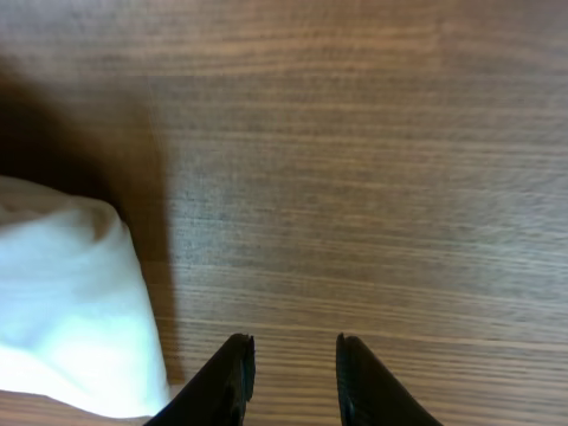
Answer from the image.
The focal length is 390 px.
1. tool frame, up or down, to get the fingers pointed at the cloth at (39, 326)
It's down.
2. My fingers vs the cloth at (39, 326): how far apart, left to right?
Best guess: 10.0 centimetres left.
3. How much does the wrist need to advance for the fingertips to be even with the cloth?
That'd be 4.4 centimetres.
